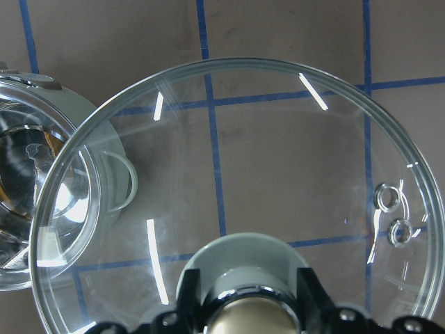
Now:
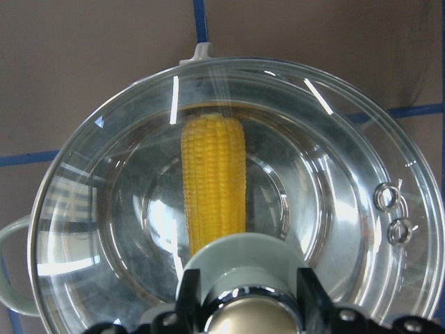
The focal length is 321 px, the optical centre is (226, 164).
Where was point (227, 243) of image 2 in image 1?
moved
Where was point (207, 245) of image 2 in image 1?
moved
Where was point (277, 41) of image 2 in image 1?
[84, 56]
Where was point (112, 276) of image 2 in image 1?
out of view
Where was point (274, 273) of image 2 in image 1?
moved
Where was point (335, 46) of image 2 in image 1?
[125, 59]
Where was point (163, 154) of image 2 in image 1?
out of view
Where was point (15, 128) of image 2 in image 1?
out of view
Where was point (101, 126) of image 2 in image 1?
out of view
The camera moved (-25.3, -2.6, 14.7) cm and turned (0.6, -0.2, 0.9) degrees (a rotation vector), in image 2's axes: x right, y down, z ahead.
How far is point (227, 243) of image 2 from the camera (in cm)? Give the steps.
Same point in image 1: it moved, so can't triangulate
Depth ≈ 15.8 cm
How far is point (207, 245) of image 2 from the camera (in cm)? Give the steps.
Same point in image 1: it moved, so can't triangulate
Depth ≈ 15.9 cm
